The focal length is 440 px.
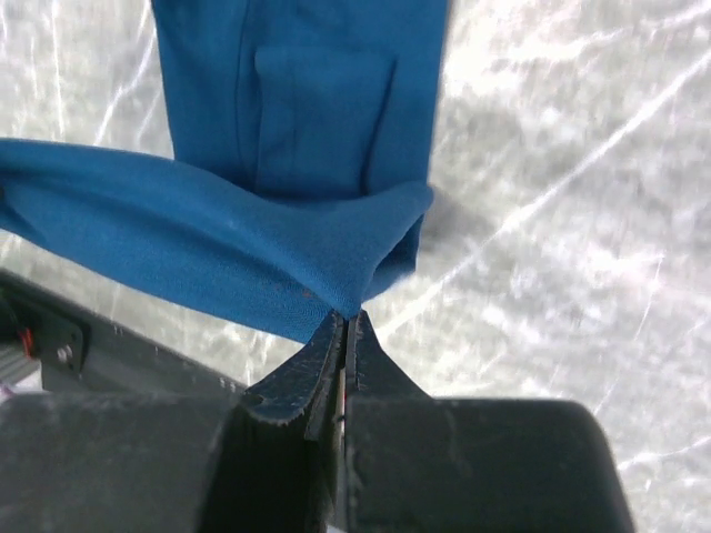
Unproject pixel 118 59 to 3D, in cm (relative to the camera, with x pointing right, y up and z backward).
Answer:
(-19.0, 15.8, -33.2)

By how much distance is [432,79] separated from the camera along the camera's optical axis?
28.4 cm

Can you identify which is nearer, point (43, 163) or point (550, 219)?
point (43, 163)

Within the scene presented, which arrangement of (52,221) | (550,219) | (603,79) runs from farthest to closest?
(550,219) → (603,79) → (52,221)

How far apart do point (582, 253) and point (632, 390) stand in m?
0.120

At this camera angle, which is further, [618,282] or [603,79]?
[618,282]

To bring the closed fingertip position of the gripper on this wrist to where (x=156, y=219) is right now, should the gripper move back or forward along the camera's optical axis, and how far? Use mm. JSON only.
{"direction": "forward", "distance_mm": 39}

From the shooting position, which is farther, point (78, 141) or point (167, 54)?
point (78, 141)

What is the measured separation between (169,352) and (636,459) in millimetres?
427

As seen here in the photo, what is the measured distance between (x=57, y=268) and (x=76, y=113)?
15.7 centimetres

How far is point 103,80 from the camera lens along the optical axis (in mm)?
341

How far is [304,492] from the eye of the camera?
62 millimetres

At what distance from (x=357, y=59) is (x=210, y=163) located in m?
0.133

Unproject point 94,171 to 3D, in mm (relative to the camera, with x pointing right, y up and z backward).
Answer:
(-122, 42, -195)

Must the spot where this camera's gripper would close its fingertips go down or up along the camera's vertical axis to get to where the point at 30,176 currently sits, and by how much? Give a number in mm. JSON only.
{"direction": "up", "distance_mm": 60}

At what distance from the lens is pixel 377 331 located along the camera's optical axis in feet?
1.198

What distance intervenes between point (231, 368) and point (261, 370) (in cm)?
3.2

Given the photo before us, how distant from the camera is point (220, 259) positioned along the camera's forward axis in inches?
6.92

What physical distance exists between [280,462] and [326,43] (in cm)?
29.5

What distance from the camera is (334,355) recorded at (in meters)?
0.101

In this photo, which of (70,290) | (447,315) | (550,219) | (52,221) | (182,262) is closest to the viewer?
(182,262)

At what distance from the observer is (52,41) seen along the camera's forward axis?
33.9 cm

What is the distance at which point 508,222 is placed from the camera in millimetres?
309

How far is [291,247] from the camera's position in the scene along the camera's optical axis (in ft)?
0.534

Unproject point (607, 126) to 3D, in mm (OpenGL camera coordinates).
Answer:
(153, 87, -273)

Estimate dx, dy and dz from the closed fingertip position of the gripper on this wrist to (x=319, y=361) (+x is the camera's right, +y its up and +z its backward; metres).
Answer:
(-0.005, -0.003, 0.053)

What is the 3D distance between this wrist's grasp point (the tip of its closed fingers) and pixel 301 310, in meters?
0.023
